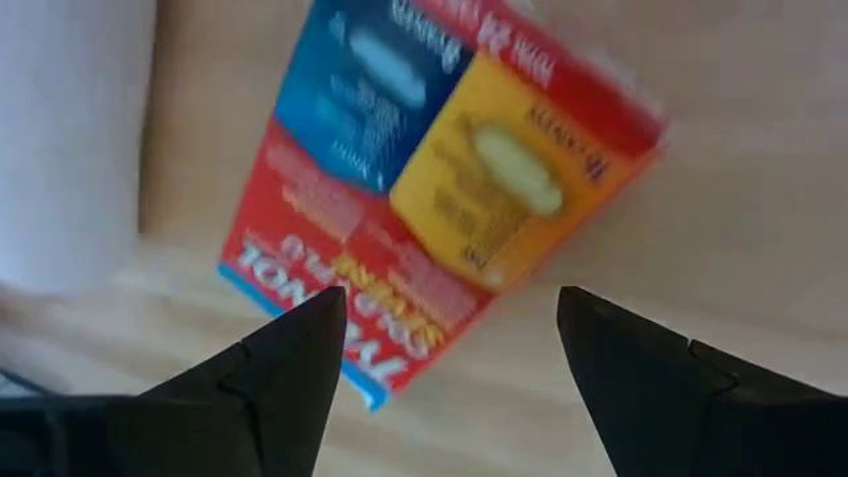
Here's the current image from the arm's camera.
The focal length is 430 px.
Q: vertical gripper-frame offset to the box at (x=437, y=199)? Reply in plain English.
A: Target offset 29 millimetres up.
Q: Give the depth of the box at (x=437, y=199) relative to the camera. Reply in plain English.
A: Roughly 103 millimetres.
Q: sideways offset the box at (x=437, y=199) vs gripper
Reply in plain English.
A: Around 7 millimetres left.
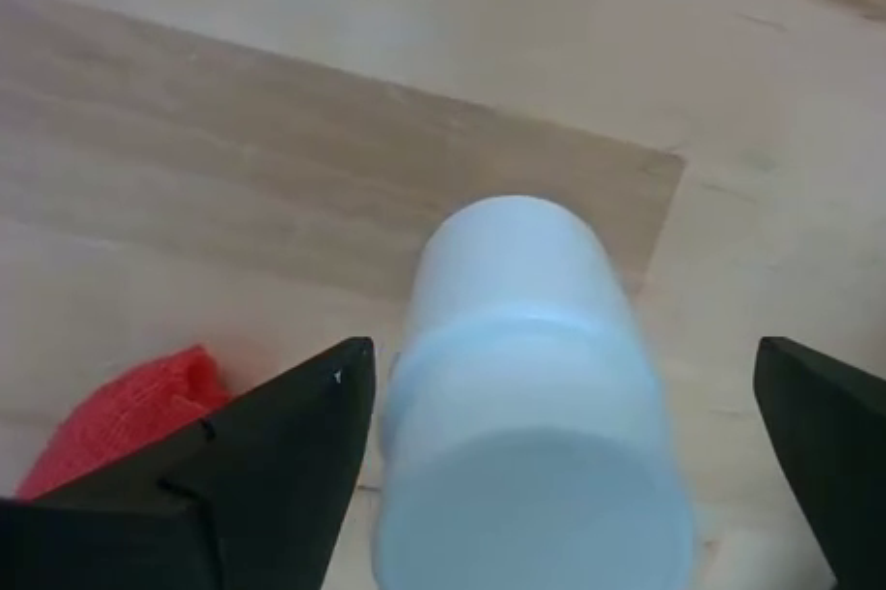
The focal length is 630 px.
Q: Give the depth of the small upright white plastic cylinder at (x=527, y=405) relative to the camera. Reply in plain English.
A: Roughly 66 millimetres.
Q: sideways offset the small upright white plastic cylinder at (x=527, y=405) vs gripper
Reply in plain English.
A: Around 10 millimetres left.
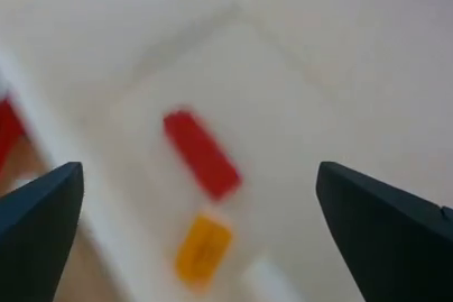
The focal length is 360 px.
Q: Give the depth of the red tube relative to the camera. Reply in plain English.
A: Roughly 405 millimetres.
